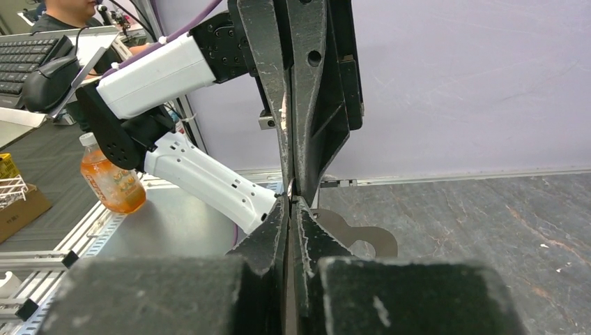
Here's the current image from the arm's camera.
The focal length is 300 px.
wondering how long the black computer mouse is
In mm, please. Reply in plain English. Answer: I'd say 99 mm.
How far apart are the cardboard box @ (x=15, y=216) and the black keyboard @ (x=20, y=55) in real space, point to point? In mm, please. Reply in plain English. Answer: Straight line: 2144 mm.
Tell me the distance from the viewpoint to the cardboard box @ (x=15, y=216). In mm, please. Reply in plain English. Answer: 2017 mm, roughly.
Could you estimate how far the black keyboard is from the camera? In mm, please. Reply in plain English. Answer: The camera is 497 mm from the black keyboard.
